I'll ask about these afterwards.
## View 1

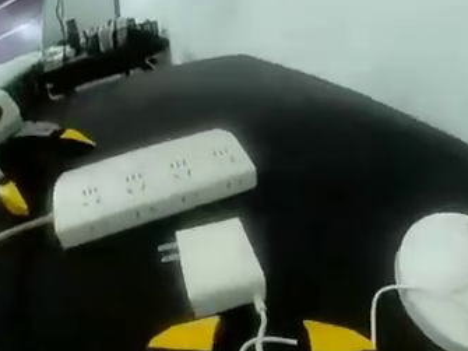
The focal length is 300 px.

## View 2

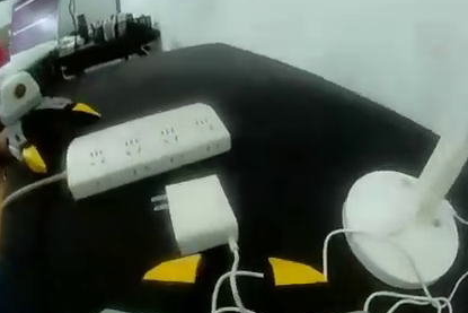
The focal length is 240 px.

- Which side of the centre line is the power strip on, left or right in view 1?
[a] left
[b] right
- [a] left
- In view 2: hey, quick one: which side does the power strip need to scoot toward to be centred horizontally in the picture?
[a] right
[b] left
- [a] right
